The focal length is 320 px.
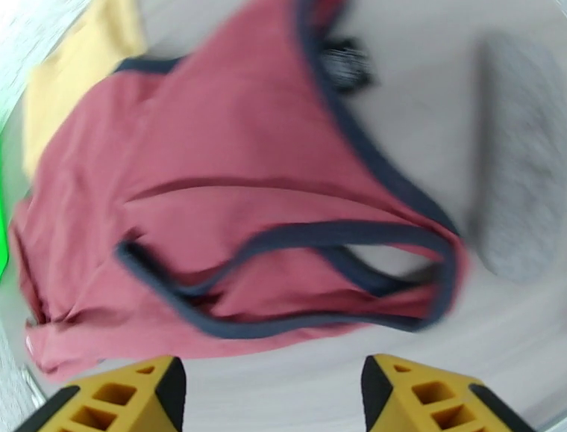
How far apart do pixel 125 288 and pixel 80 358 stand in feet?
0.48

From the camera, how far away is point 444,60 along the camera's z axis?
0.17m

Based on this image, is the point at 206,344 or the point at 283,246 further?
the point at 206,344

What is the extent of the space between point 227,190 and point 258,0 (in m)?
0.16

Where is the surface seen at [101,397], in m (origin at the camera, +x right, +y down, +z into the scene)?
(-0.047, 0.047, 0.059)

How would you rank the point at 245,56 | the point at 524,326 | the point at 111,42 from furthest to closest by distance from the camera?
the point at 111,42, the point at 245,56, the point at 524,326

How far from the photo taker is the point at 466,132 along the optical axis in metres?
0.17

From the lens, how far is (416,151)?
0.604 ft

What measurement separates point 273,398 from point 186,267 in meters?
0.13

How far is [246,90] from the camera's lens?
0.726ft

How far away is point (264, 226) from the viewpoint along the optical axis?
0.714 ft

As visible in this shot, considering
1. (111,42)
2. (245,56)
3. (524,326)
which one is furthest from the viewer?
(111,42)

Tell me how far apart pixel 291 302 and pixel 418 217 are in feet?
0.33

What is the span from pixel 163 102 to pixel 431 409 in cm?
26.8

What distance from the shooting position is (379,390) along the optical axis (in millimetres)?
75

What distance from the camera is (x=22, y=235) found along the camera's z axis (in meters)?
0.38

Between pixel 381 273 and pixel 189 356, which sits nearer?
pixel 381 273

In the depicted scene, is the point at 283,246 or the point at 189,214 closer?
the point at 283,246

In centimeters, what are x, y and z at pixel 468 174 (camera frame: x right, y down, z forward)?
(11.8, -2.6, 17.2)

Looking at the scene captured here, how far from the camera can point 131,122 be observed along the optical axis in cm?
25.9

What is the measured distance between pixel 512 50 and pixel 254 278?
0.781 ft

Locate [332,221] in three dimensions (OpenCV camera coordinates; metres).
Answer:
(0.031, 0.004, 0.200)

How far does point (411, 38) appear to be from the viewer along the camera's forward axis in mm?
182
